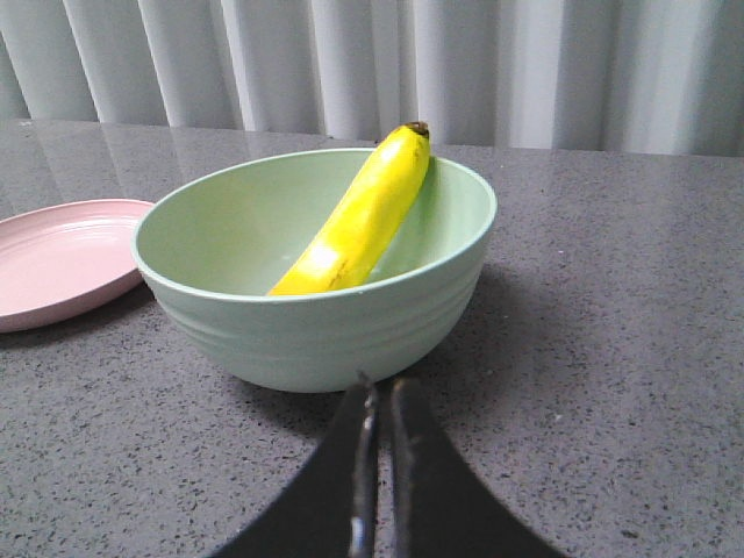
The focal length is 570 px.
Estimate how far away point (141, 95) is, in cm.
91.5
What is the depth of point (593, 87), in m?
0.64
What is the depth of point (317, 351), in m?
0.25
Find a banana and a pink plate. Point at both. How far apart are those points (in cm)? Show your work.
Banana: pixel (344, 250), depth ≈ 34.6 cm
Pink plate: pixel (65, 255), depth ≈ 49.6 cm
Gap across the image ≈ 24.9 cm
Depth gap = 49.6 - 34.6 = 15.0 cm
Distance = √(gap across the image² + depth gap²) = √(24.9² + 15.0²) = 29.1 cm
